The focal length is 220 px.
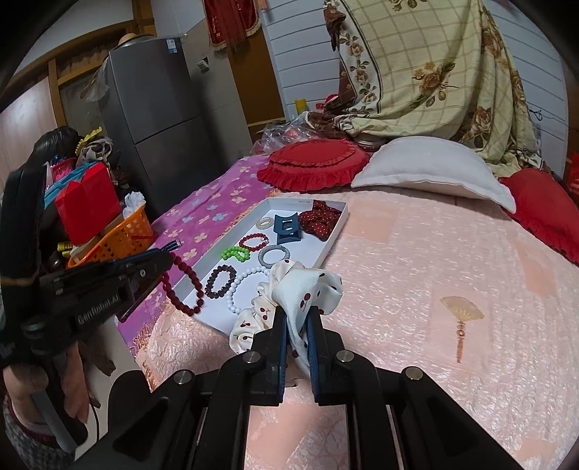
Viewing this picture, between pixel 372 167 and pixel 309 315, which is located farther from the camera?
pixel 372 167

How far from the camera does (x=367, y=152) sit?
2.858 feet

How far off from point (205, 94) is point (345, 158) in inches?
63.55

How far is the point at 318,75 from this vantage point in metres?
0.966

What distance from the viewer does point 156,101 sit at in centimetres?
93.0

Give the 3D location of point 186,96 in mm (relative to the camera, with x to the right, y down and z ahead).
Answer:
(-709, -1087, 1097)

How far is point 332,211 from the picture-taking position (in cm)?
44.2

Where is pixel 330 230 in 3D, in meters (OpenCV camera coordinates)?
(0.073, -0.048, 0.413)

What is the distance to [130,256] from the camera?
0.155 m

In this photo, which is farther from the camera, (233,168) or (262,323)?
(233,168)

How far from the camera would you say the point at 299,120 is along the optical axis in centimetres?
98.6

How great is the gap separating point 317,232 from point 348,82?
2.962 feet

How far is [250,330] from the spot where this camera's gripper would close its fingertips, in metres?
0.029

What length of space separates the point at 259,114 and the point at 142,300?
1.417m

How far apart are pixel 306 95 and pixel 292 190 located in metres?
0.927

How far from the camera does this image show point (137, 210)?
51.3 cm

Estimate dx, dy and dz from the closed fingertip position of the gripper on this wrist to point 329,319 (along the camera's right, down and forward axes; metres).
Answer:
(0.051, 0.048, 0.159)

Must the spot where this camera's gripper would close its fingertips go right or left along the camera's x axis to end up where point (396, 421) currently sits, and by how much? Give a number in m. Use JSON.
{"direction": "right", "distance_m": 0.034}

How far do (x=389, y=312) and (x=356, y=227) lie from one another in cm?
20.4

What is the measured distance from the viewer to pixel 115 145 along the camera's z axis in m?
0.969

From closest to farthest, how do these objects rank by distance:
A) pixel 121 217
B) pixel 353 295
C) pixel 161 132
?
pixel 353 295
pixel 121 217
pixel 161 132

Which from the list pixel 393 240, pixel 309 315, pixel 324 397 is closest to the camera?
pixel 324 397

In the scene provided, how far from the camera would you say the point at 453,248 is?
1.080ft

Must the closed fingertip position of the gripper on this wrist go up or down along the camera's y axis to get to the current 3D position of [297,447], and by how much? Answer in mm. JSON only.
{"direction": "down", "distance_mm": 162}

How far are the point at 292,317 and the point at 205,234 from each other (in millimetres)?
509

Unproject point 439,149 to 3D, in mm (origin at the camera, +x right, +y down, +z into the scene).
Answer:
(374, -270, 425)

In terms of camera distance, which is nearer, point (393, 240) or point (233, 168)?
point (393, 240)
